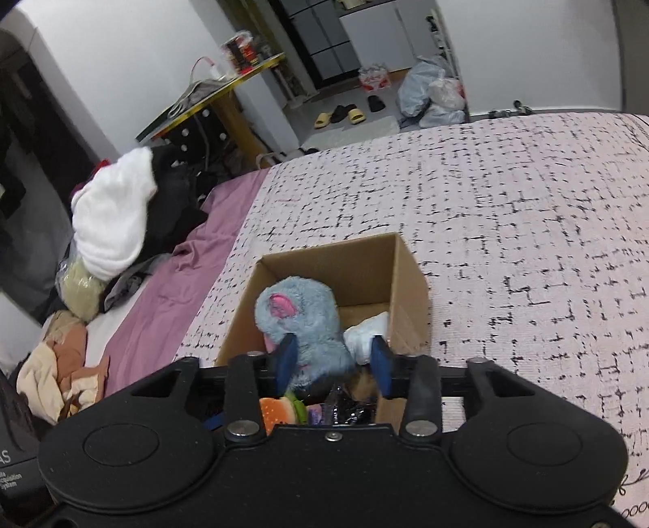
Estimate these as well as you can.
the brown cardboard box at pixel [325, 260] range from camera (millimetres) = 288
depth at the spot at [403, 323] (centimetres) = 20.7
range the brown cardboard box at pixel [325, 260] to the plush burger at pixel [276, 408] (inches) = 5.6
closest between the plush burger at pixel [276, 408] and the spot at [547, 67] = plush burger at pixel [276, 408]
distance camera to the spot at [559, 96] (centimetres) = 99.7
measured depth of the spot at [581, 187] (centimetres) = 30.5
